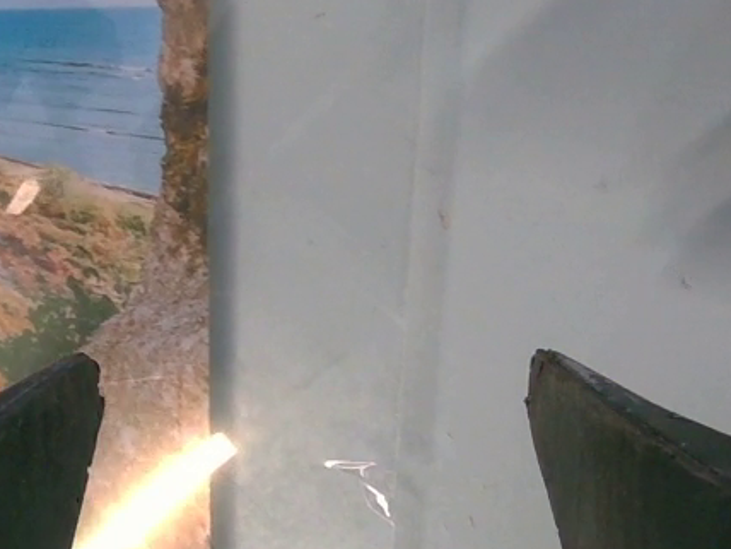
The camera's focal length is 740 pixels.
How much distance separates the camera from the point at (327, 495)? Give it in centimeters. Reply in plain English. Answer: In this image, the depth of the point at (327, 495) is roughly 21.2 centimeters.
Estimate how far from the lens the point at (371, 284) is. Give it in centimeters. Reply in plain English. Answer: Seen from the camera, the point at (371, 284) lies at a depth of 19.1 centimeters.
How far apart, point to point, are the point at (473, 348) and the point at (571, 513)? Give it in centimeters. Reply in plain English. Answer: The vector from the point at (473, 348) to the point at (571, 513) has a length of 6.3 centimeters.
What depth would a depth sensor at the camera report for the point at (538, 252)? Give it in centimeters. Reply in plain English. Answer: From the lens, the point at (538, 252) is about 17.3 centimeters away.
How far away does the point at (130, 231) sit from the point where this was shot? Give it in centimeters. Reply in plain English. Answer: From the lens, the point at (130, 231) is about 21.2 centimeters away.
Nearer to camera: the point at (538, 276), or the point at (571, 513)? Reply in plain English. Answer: Of the point at (571, 513) and the point at (538, 276), the one nearer the lens is the point at (571, 513).
